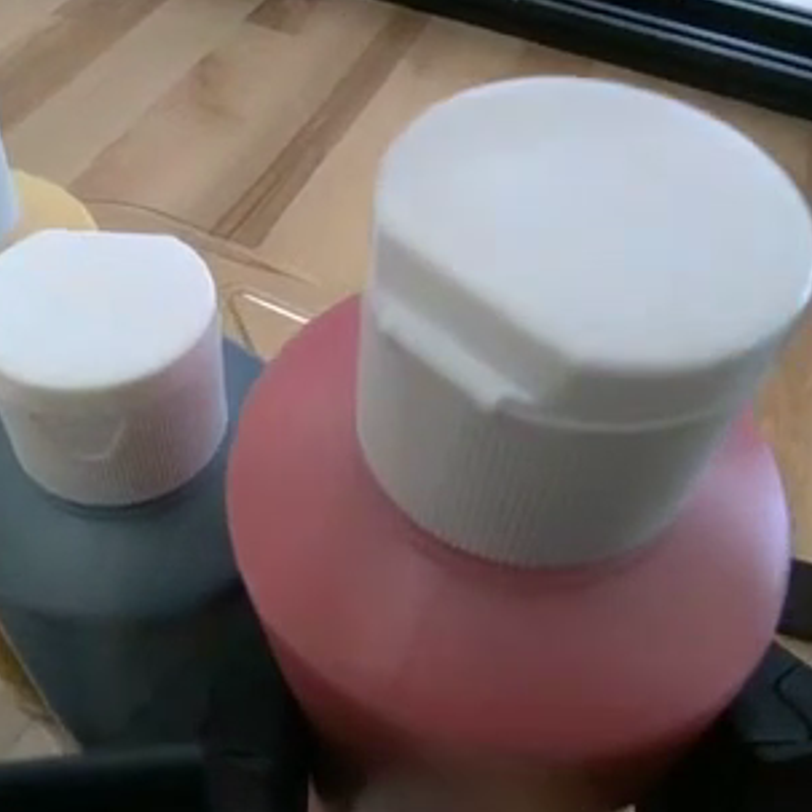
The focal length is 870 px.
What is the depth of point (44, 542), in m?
0.107
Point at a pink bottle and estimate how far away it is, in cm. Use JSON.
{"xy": [513, 521], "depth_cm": 6.1}
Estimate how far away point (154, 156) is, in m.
0.382
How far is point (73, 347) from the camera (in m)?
0.093
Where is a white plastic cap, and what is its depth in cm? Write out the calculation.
Position in the image: (89, 314)
Edges: (86, 231), (107, 506)
Size in pixels = √((107 - 86)² + (506 - 231)²) = 276 px
Real size ≈ 3.3 cm
Distance from the camera = focal length × real size / size in pixels = 870 × 3.3 / 276 = 10.4 cm
